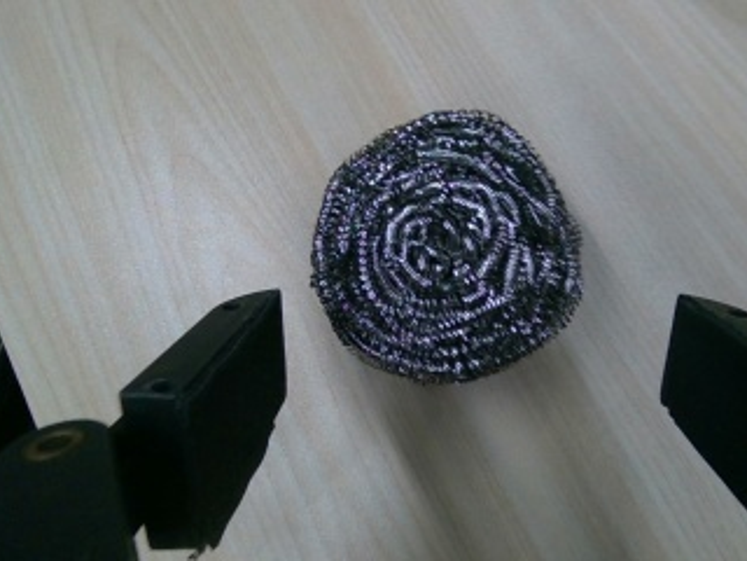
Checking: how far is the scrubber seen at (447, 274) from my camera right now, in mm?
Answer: Around 99 mm.
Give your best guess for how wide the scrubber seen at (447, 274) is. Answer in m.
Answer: Around 0.055 m.
